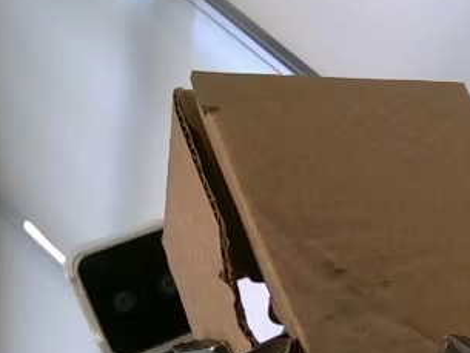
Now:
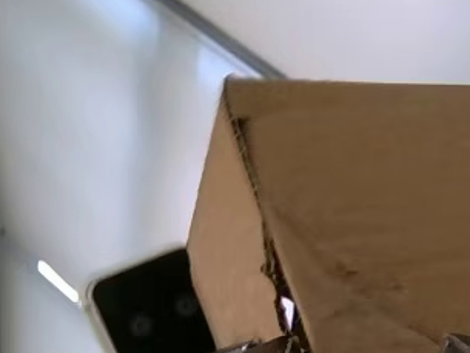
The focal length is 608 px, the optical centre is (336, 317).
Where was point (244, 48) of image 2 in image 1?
[240, 15]
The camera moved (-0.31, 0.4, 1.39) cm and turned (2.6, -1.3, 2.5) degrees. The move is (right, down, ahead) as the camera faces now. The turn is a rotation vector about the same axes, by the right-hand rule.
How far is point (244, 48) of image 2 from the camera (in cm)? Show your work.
In image 1: (240, 15)
Lens distortion: small
Corrected for the turn = (240, 15) rotated by (-2.6, 1.3, -2.5) degrees = (244, 54)
Shift in y = 54 - 48 = 6 px, too small to triangulate
Estimated depth ≈ 110.2 cm
